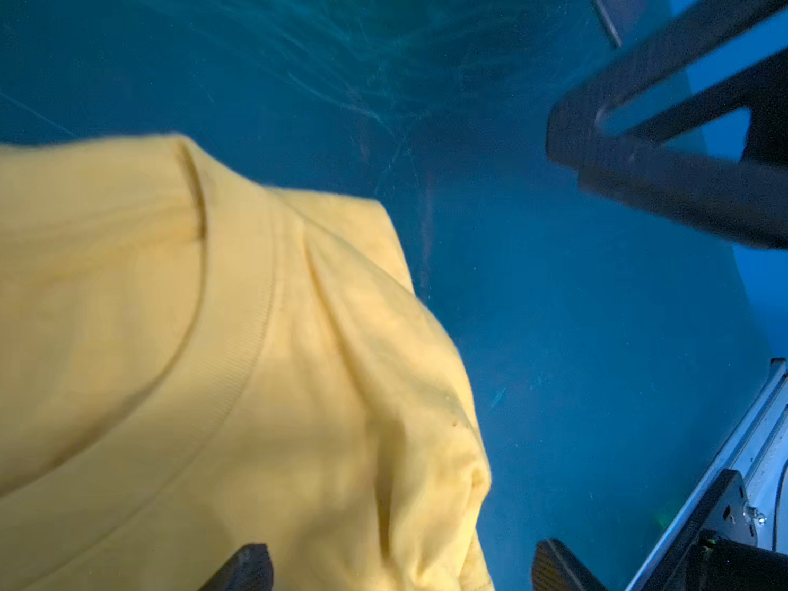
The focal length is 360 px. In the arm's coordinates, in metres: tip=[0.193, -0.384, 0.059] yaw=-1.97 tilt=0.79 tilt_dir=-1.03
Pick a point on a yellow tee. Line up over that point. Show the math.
Yellow tee: pixel (122, 386)
Where the gripper would land: (353, 491)
Gap right in the picture ≈ -0.069 m
Gap up in the picture ≈ 0.035 m
Picture right, in the arm's axes = (cos(yaw), sin(yaw)) = (cos(-1.97), sin(-1.97)) = (-0.389, -0.921)
Picture up, in the arm's axes = (-sin(yaw), cos(yaw)) = (0.921, -0.389)
Move = gap right × picture right + gap up × picture up = -0.069 × (-0.389, -0.921) + 0.035 × (0.921, -0.389) = (0.059, 0.050) m
Goal = tip + move = (0.193, -0.384) + (0.059, 0.050) = (0.252, -0.334) m
Distance to move = √(0.059² + 0.050²) = 0.077 m
Lined up to begin with (within 0.02 m)? 0.077 ≥ 0.02, so no
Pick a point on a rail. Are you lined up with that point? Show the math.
Rail: pixel (716, 469)
Where the gripper would land: (353, 491)
Gap right in the picture ≈ 0.326 m
Gap up in the picture ≈ -0.032 m (measured in the arm's xy plane; from this camera angle, the point appears above the landing spot)
Picture right, in the arm's axes = (cos(yaw), sin(yaw)) = (cos(-1.97), sin(-1.97)) = (-0.389, -0.921)
Picture up, in the arm's axes = (-sin(yaw), cos(yaw)) = (0.921, -0.389)
Move = gap right × picture right + gap up × picture up = 0.326 × (-0.389, -0.921) + (-0.032) × (0.921, -0.389) = (-0.156, -0.288) m
Goal = tip + move = (0.193, -0.384) + (-0.156, -0.288) = (0.037, -0.672) m
Distance to move = √((-0.156)² + (-0.288)²) = 0.328 m
Lined up (within 0.02 m)? 0.328 ≥ 0.02, so no
